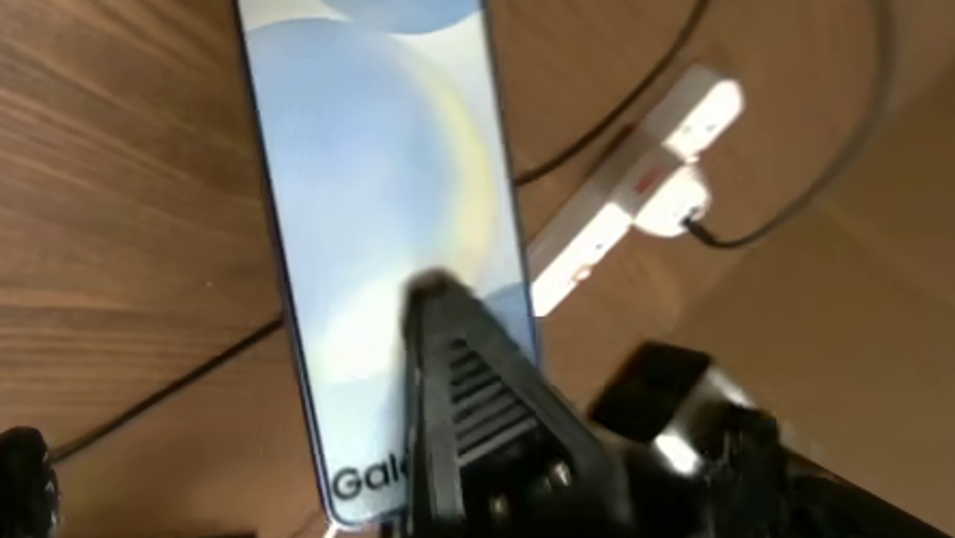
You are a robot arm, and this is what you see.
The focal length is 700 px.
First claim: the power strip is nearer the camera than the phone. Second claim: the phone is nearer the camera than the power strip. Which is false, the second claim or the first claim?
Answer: the first claim
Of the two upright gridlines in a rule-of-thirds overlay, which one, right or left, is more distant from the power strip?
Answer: left
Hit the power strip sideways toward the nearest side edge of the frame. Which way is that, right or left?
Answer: right
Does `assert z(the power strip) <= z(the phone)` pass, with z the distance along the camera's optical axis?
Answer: no
